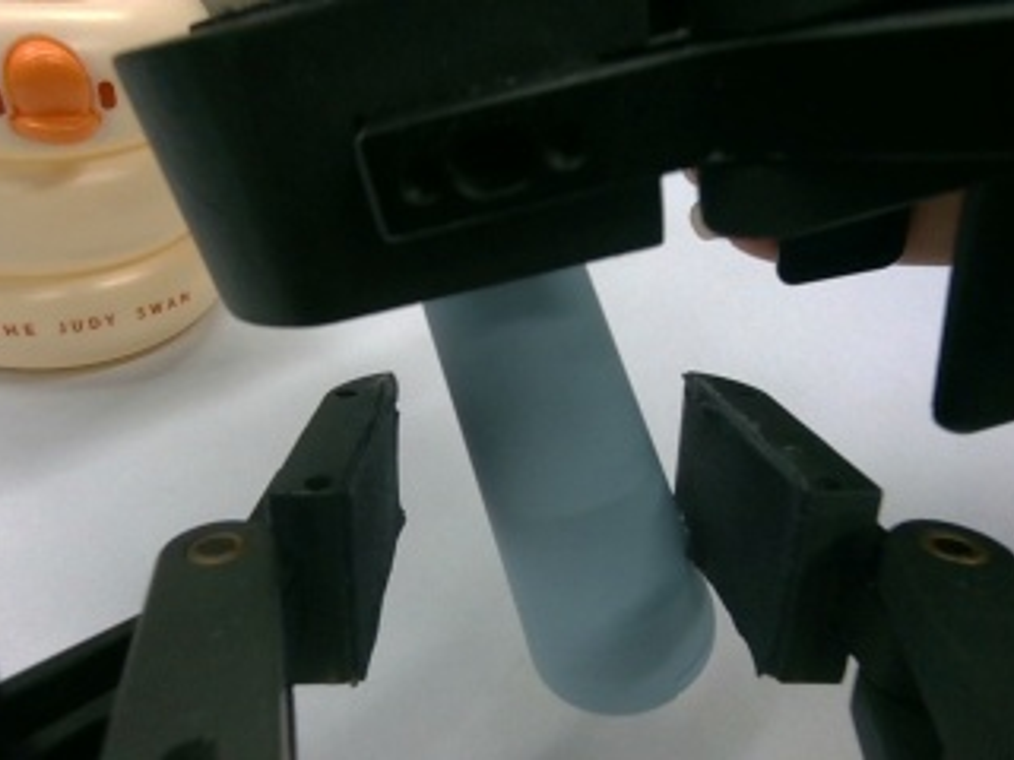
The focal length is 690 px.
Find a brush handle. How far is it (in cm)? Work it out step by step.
Position in the image: (568, 489)
Edge pixels: (488, 521), (661, 468)
Span in the image = sqrt((661 - 488)**2 + (521 - 468)**2) = 181 px
Physical span ~ 2.6 cm
Distance = focal length * physical span / span in the image = 690 * 2.6 / 181 = 9.9 cm
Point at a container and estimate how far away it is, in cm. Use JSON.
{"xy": [17, 175], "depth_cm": 16.6}
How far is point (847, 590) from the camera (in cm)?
7.5
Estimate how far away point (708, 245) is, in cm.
33.9
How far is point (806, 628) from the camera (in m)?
0.077
